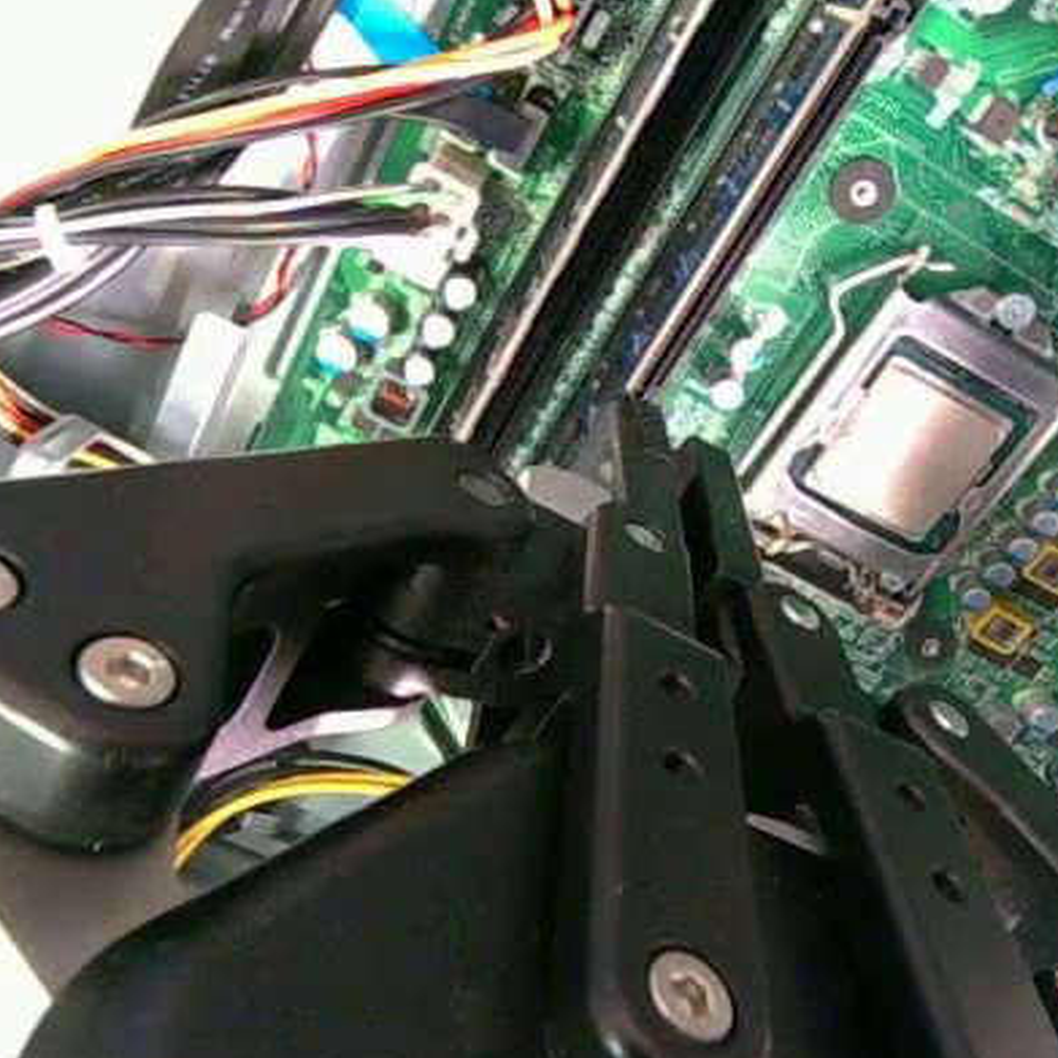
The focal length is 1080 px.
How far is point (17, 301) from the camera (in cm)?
16.1
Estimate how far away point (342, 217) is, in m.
0.164
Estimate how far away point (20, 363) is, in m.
0.237
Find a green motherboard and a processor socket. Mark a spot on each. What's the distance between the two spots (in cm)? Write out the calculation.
Green motherboard: pixel (1007, 282), depth ≈ 20.6 cm
Processor socket: pixel (888, 458), depth ≈ 21.9 cm
Gap across the image ≈ 3.8 cm
Depth gap = 21.9 − 20.6 = 1.3 cm
Straight-line distance = √(gap across the image² + depth gap²) = √(3.8² + 1.3²) = 4.0 cm
